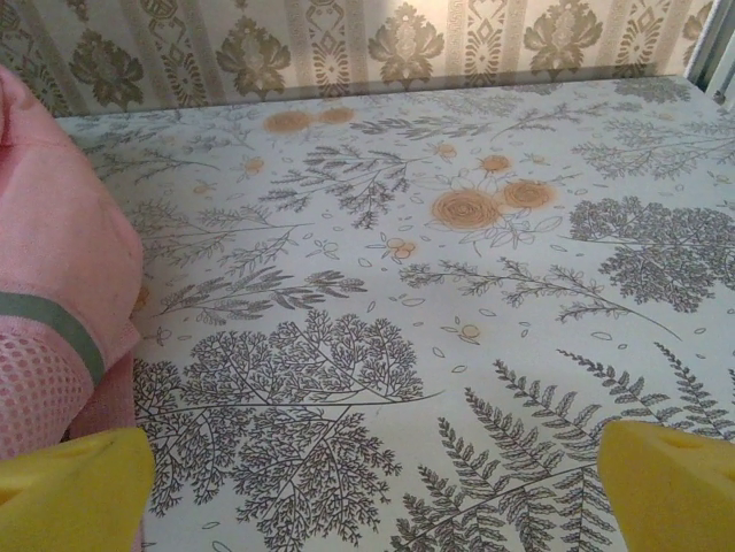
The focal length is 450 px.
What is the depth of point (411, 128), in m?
0.350
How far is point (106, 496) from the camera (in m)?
0.079
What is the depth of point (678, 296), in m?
0.215
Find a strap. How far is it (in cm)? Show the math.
Position in the image: (21, 305)
Edge pixels: (6, 292), (104, 365)
Apparent size = √((104 - 6)² + (365 - 292)²) = 122 px
Physical size ≈ 4.0 cm
Distance = focal length · physical size / apparent size = 450 · 4.0 / 122 = 14.8 cm
